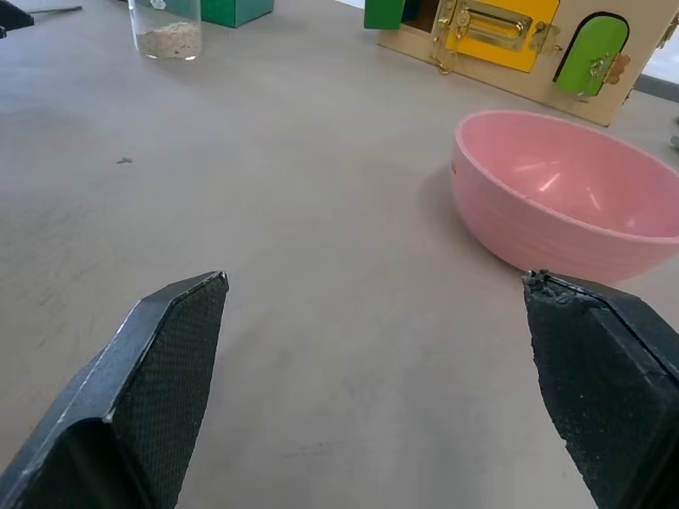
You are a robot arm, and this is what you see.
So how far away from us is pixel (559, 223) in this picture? About 18.8 cm from the camera.
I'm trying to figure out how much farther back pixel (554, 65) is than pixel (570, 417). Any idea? Around 37.6 cm deeper.
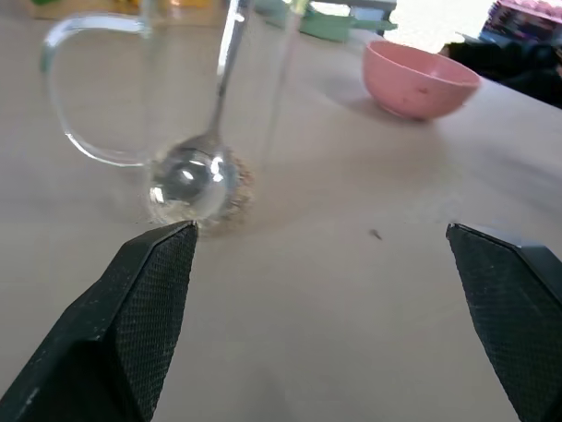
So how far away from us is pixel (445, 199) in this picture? About 27.8 cm from the camera.
